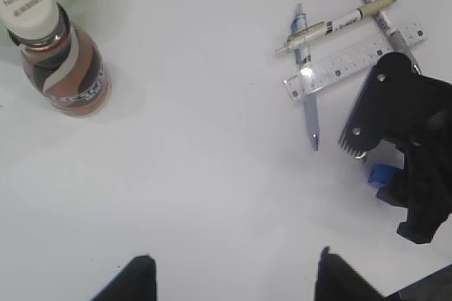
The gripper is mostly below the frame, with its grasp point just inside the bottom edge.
wrist cam up-down from the gripper's centerline to the beige pen @ 303,37 - Up: 3.7 cm
the beige pen @ 303,37 left-right relation to gripper - Right
end effector to the beige pen @ 303,37 axial - 34.9 cm
